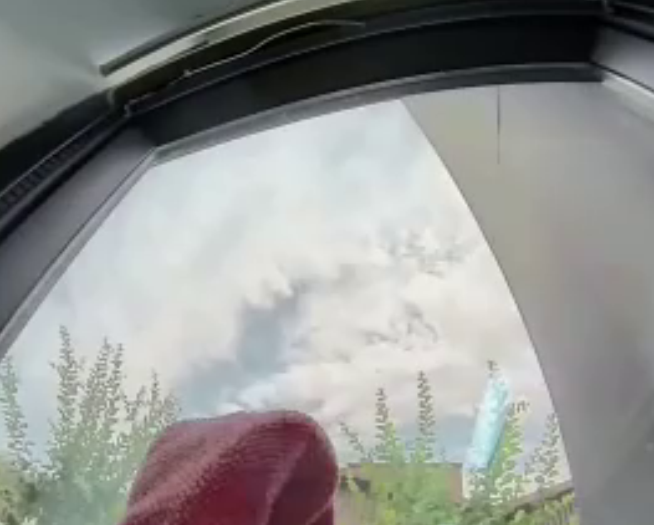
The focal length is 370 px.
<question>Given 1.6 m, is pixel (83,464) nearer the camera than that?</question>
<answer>No</answer>
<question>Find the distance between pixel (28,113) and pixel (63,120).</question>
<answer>Roughly 0.05 m</answer>
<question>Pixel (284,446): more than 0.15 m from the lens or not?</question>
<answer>No</answer>
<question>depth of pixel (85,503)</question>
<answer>Roughly 2.13 m</answer>
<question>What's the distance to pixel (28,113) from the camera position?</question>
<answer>Roughly 0.37 m</answer>
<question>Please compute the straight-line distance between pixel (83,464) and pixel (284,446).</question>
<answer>Roughly 3.25 m</answer>
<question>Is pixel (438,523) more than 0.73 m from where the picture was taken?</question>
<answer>Yes</answer>
